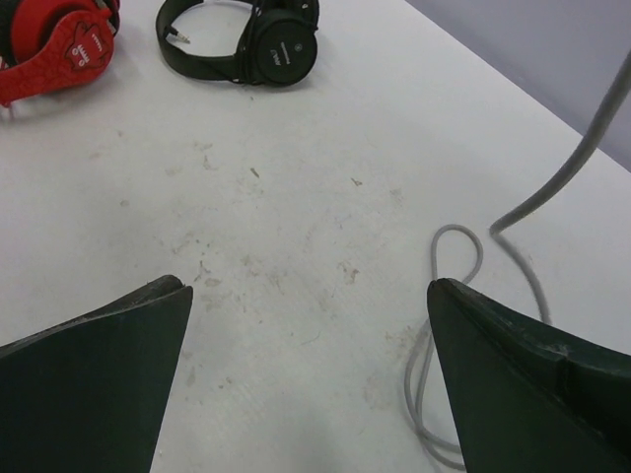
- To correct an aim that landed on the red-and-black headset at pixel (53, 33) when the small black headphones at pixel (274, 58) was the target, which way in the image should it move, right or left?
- right
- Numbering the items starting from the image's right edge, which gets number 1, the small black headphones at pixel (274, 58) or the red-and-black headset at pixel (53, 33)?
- the small black headphones
